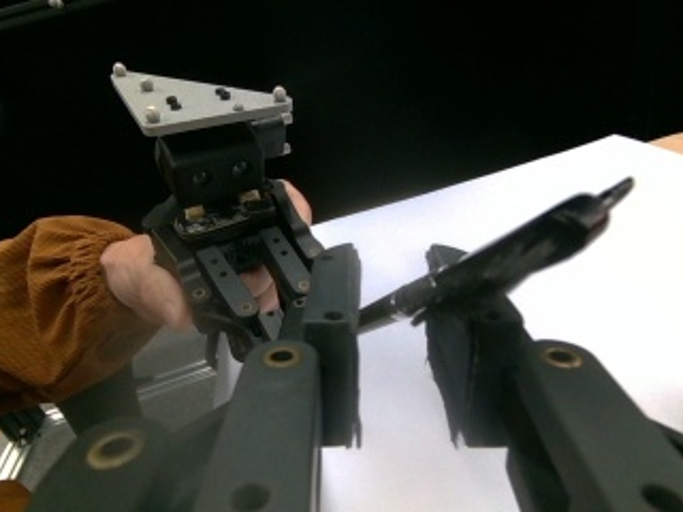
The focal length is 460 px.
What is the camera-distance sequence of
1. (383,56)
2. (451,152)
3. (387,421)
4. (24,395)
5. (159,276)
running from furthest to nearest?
(451,152) > (383,56) > (24,395) > (387,421) > (159,276)

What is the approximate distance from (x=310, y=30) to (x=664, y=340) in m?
0.700

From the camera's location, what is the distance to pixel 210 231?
21.4 centimetres

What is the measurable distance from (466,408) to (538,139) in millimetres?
962

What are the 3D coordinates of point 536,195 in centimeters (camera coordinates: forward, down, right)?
(48.0, -6.4, 20.5)

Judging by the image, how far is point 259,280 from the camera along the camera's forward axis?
24.0 cm

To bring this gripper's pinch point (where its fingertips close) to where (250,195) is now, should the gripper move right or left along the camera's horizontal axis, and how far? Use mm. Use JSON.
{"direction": "left", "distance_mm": 56}

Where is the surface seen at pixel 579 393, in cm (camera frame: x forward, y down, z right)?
(6.2, 1.9, 3.2)

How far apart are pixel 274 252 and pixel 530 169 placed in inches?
16.56

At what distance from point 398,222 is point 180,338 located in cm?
133.7

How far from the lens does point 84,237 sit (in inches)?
11.94

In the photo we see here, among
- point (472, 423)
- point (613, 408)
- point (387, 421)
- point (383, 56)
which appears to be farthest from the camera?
point (383, 56)

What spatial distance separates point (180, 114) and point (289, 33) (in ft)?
2.158

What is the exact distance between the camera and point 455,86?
2.784ft

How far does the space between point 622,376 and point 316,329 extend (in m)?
0.266

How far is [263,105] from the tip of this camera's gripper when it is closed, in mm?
133

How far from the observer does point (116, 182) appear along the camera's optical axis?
0.932m

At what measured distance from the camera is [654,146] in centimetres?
54.8

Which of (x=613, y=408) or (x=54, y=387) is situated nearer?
(x=613, y=408)

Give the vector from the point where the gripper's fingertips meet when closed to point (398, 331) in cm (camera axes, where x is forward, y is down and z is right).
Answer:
(24.2, 5.0, 3.2)

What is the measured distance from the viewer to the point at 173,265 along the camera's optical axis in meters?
0.207

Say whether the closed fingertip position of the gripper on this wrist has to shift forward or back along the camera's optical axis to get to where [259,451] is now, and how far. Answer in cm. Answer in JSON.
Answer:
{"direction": "back", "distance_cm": 5.9}

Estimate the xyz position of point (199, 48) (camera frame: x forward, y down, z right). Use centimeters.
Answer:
(79.9, -35.8, -24.4)

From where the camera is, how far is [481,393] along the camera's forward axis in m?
0.078

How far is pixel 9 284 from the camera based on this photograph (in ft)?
0.990

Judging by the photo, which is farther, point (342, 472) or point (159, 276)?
point (342, 472)

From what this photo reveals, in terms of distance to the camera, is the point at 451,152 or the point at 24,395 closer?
the point at 24,395
